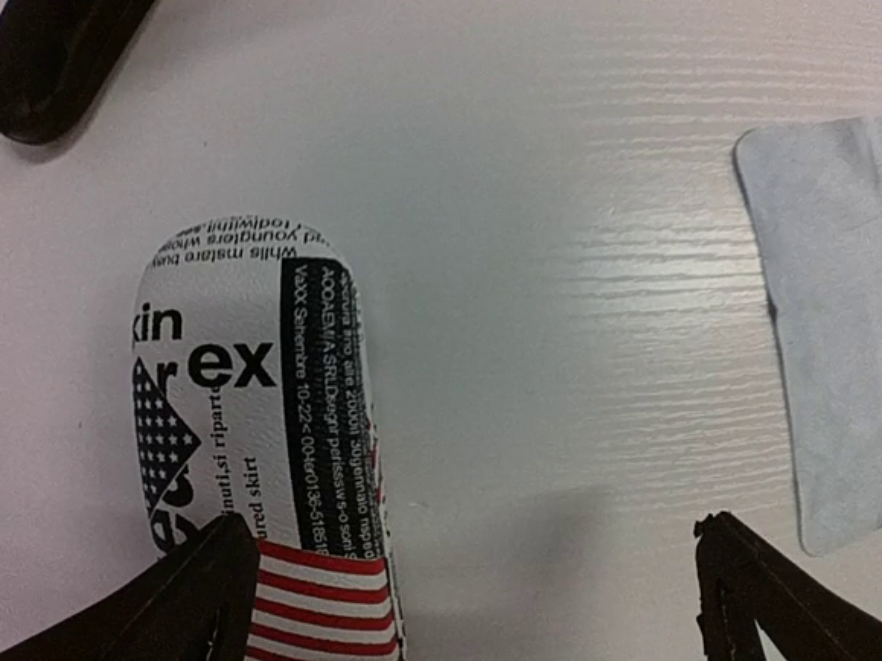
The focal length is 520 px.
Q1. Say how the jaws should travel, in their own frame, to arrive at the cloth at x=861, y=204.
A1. right: 131 millimeters, up: 53 millimeters, forward: 77 millimeters

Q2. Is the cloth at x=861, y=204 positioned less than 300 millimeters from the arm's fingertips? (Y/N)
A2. Y

